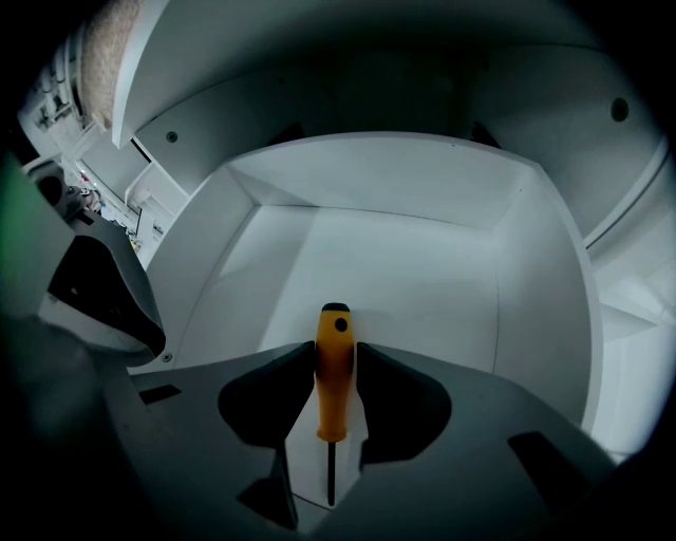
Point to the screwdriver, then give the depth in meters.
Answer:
(334,371), 0.097 meters

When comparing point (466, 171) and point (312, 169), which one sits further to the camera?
point (312, 169)

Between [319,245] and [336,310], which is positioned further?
[319,245]

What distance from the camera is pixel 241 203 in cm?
20.0

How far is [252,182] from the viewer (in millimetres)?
176

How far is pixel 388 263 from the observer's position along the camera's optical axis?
141 mm

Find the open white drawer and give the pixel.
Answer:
[534,316]

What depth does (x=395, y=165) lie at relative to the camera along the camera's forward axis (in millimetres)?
109

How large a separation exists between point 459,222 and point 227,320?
0.258m

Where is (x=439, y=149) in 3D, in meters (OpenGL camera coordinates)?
(0.071, 0.083, -0.085)

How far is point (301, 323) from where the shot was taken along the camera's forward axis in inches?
5.26

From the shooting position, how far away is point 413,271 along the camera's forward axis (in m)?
0.132

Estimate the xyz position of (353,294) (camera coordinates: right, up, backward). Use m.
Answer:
(0.013, -0.023, -0.136)

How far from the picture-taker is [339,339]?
0.331ft

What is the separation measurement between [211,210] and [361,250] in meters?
0.191

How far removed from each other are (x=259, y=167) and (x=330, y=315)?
174mm

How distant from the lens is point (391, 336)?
11.4cm

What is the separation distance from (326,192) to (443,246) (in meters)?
0.129
